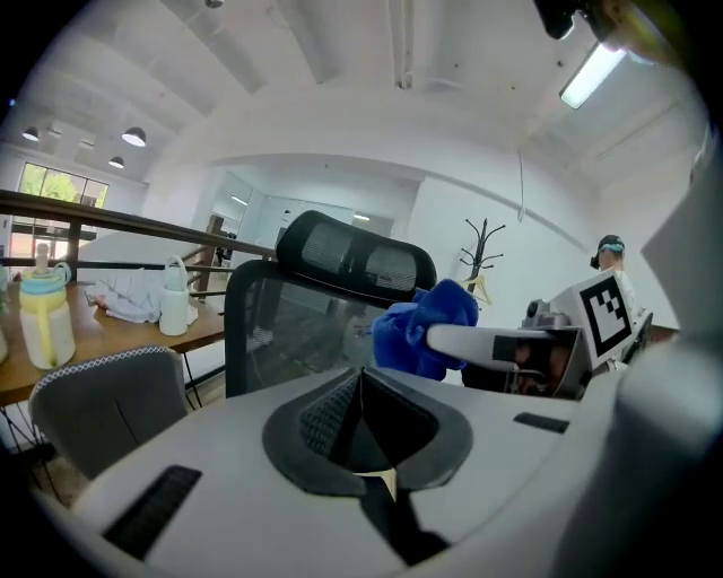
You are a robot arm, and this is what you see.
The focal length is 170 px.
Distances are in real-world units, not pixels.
1. Next, the distance between the spot at x=507, y=248 and the spot at x=391, y=342. No need to be exact.
1.82 metres
2. how far past the spot at x=330, y=312 is the spot at x=211, y=322, depth-wise
No need to be exact.
0.11 metres
3. I want to know how far the spot at x=311, y=304 is from the camera. No need to be exact.
0.37 metres
